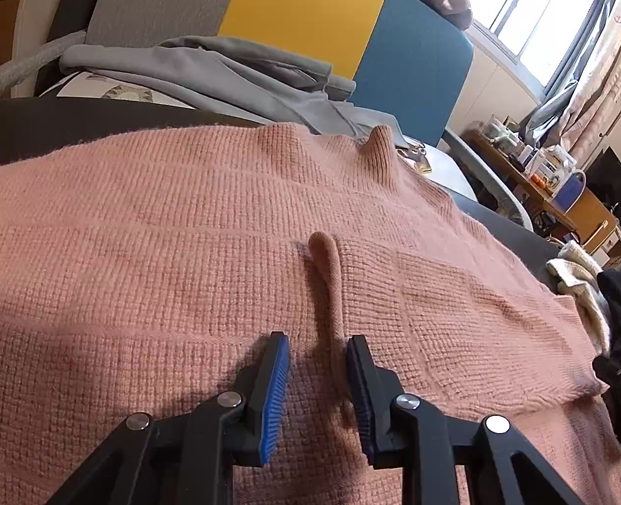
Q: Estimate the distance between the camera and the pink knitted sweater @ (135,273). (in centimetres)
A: 11.7 centimetres.
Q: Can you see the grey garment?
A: Yes.
